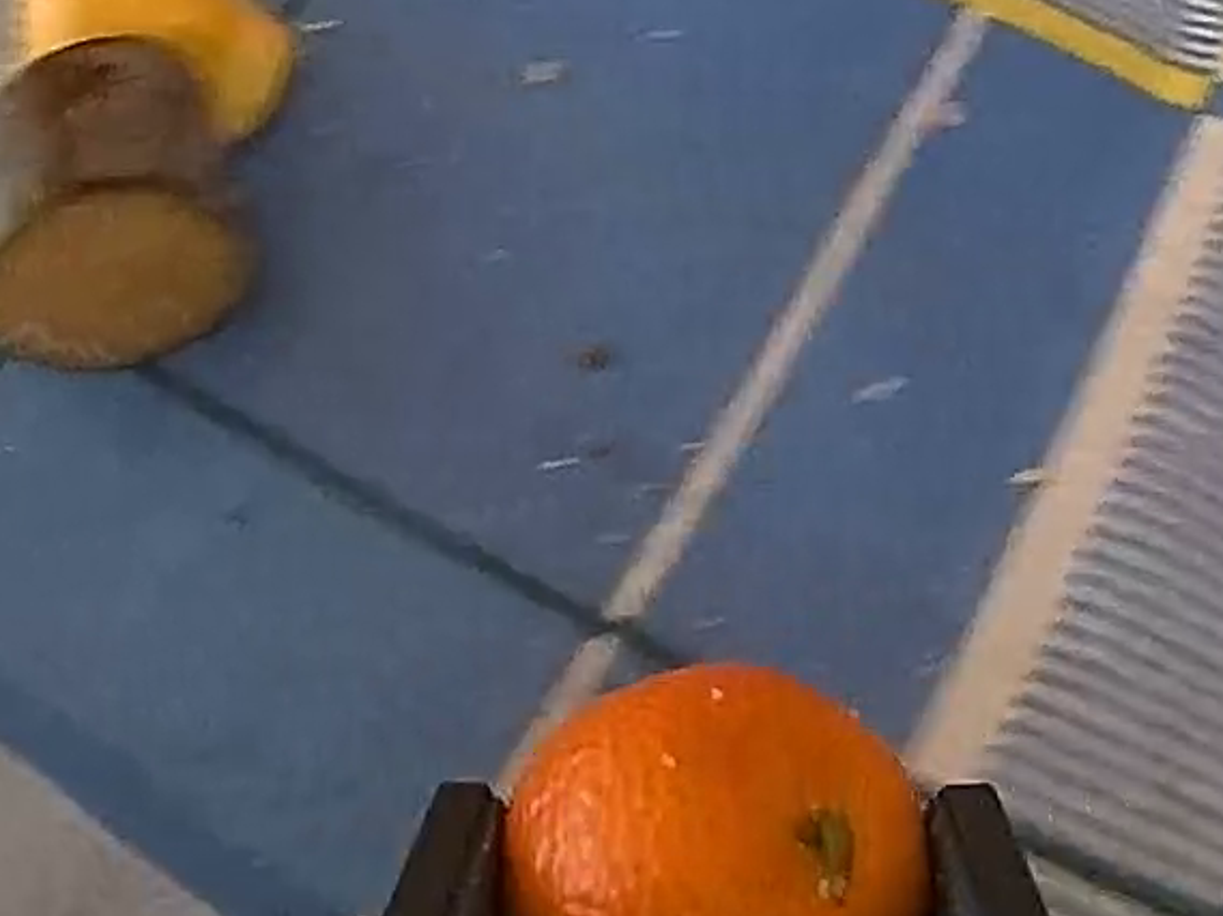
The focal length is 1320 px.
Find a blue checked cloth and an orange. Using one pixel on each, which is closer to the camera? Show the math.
Blue checked cloth: at (1090, 123), depth ≈ 17.7 cm
Orange: at (710, 850), depth ≈ 10.0 cm
Comparison: 10.0 < 17.7
Closer to the camera: orange
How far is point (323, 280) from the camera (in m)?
0.169
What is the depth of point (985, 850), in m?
0.106
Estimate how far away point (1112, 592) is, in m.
0.149
